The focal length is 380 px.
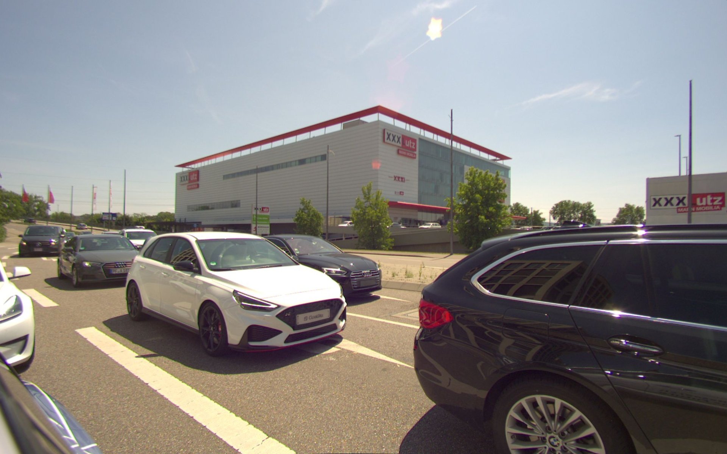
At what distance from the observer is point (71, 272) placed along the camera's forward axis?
401 inches

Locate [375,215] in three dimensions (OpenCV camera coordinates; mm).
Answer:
(1912, -1092, 41809)

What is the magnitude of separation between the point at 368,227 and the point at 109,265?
3296 centimetres

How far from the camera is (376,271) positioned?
8.13 m

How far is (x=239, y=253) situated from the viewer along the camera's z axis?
619 centimetres

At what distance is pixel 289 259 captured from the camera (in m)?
5.95

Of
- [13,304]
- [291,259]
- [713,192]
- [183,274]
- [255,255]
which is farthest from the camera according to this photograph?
[713,192]

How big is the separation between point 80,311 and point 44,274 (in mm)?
9394

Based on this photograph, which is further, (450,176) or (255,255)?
(450,176)

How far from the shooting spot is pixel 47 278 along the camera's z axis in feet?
40.9

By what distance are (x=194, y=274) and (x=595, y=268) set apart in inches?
174

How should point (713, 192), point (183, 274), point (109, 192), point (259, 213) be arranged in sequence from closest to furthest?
point (183, 274)
point (713, 192)
point (259, 213)
point (109, 192)

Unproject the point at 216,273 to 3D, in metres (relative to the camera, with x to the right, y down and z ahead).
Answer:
(-1.76, 0.58, 4.70)

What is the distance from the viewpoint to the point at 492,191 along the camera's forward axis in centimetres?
3379

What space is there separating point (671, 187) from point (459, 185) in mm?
15947

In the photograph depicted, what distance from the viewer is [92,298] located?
27.9 feet

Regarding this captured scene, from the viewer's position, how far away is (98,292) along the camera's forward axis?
925 centimetres

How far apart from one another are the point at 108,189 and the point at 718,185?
87897mm

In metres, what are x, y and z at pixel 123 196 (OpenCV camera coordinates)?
(-37.91, -4.52, 61.10)

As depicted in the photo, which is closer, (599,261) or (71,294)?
(599,261)

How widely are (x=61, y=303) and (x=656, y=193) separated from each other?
37.3m

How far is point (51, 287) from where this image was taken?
10.3 meters

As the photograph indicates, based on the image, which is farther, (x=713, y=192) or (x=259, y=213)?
(x=259, y=213)
